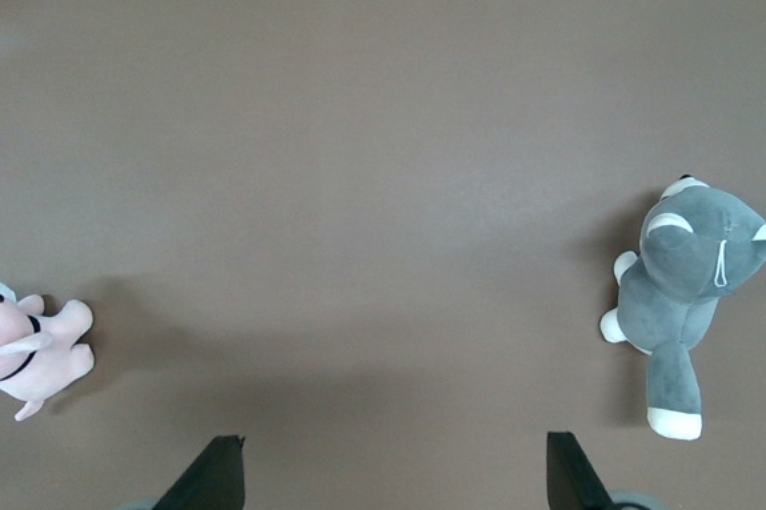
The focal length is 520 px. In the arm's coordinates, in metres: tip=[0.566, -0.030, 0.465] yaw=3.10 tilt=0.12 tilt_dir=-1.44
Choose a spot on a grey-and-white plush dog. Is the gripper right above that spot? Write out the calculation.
Grey-and-white plush dog: at (706, 243)
Where the gripper would land: (425, 304)
Gap right in the image ~ 0.268 m
Gap up in the image ~ 0.068 m
Image right, in the arm's axes = (cos(yaw), sin(yaw)) = (cos(3.10), sin(3.10)) = (-0.999, 0.042)
Image up, in the arm's axes = (-sin(yaw), cos(yaw)) = (-0.042, -0.999)
Move = gap right * image right + gap up * image up = 0.268 * (-0.999, 0.042) + 0.068 * (-0.042, -0.999) = (-0.271, -0.057) m
New position = tip + move = (0.566, -0.030) + (-0.271, -0.057) = (0.295, -0.087) m
Length of the move = sqrt((-0.271)**2 + (-0.057)**2) = 0.277 m
Lined up (within 0.02 m)? 0.277 >= 0.02, so no
